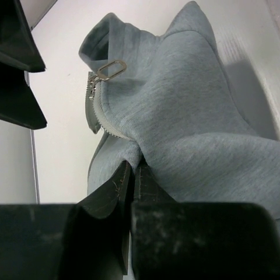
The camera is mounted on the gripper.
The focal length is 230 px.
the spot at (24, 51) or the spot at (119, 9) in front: The spot at (24, 51)
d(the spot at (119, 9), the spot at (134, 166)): 519 millimeters
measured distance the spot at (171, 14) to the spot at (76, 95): 315 millimeters
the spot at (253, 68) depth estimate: 339 millimeters
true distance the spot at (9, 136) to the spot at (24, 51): 716 millimeters
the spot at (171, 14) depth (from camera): 442 millimeters
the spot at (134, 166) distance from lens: 134 millimeters
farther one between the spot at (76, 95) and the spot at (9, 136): The spot at (9, 136)
